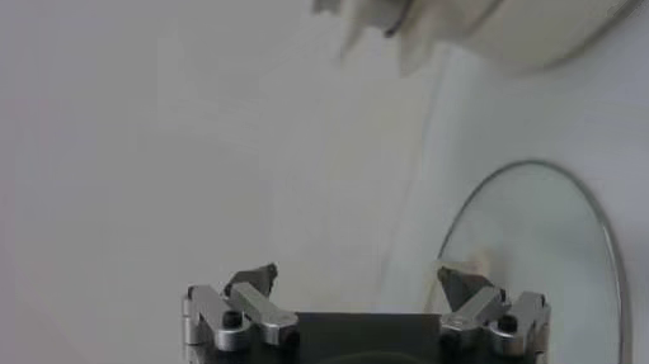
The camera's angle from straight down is 84 deg.
